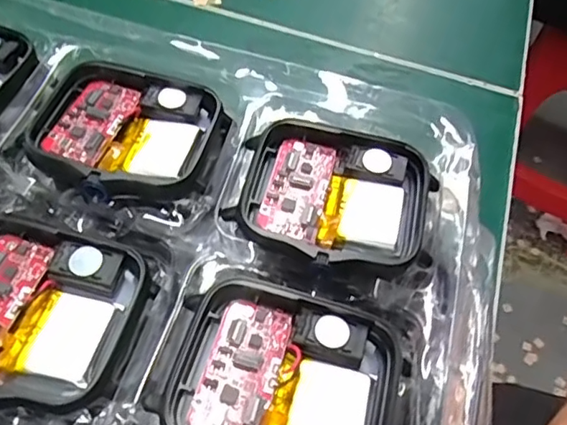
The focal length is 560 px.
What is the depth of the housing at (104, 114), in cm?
14.3
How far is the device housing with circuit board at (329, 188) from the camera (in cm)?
13.6
